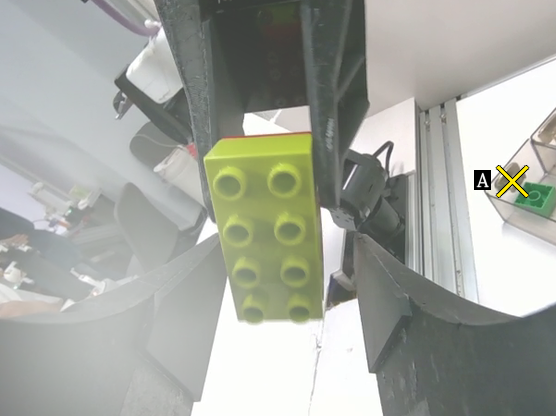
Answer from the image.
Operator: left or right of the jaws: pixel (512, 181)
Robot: Right, that's it.
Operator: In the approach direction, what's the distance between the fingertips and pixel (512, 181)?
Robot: Roughly 7.8 inches.
